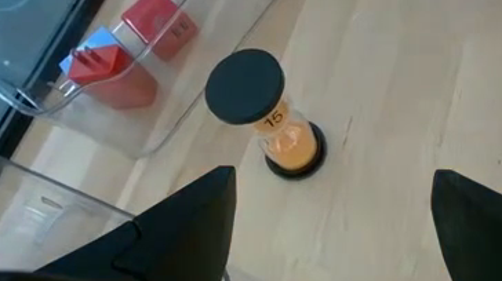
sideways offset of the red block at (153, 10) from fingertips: Left 13.9cm.
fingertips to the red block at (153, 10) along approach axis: 32.3cm.
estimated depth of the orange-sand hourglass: 24.5cm.
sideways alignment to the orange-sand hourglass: Left 3.5cm.
